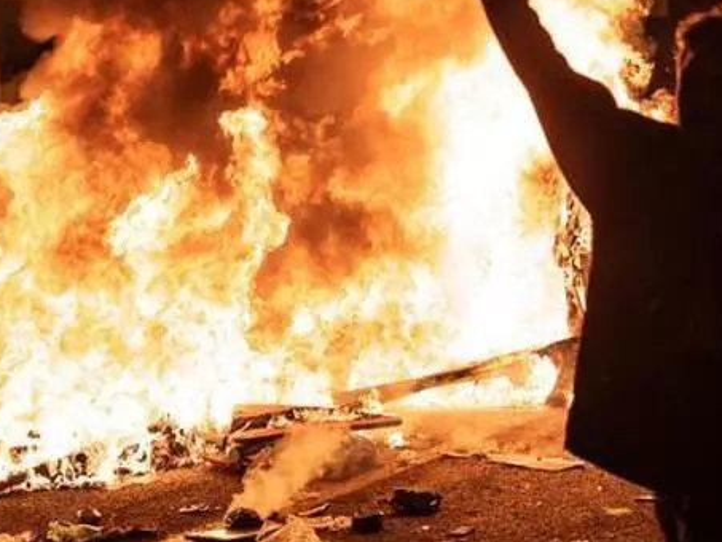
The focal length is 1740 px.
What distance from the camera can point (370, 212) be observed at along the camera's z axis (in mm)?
11268

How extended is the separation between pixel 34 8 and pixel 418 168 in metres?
2.75

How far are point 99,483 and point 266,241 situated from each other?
242 centimetres

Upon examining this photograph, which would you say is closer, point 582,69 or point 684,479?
point 684,479

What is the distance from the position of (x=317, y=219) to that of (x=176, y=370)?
156cm

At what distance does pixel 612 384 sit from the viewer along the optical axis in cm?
346

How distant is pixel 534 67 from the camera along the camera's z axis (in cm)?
358

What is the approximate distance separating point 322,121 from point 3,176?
1.96 meters

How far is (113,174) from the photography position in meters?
10.7

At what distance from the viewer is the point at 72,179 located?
10585 millimetres

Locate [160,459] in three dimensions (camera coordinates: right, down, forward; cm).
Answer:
(-102, 97, 915)

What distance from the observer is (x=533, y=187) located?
12038 mm

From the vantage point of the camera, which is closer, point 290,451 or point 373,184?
point 290,451

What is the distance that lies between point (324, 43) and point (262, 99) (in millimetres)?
556

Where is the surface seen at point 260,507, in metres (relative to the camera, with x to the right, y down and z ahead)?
(-0.44, 1.06, 7.95)

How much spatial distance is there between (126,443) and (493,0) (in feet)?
19.3

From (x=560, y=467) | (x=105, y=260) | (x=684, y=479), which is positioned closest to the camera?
(x=684, y=479)

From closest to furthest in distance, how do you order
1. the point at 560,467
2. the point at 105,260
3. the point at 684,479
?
the point at 684,479 < the point at 560,467 < the point at 105,260

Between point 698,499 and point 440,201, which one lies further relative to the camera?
point 440,201

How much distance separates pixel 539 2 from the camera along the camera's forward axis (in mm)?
11761

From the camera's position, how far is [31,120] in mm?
10826

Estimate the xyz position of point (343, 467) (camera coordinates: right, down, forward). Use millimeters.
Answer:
(-82, 973, 8680)

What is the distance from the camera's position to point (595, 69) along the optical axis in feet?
38.7
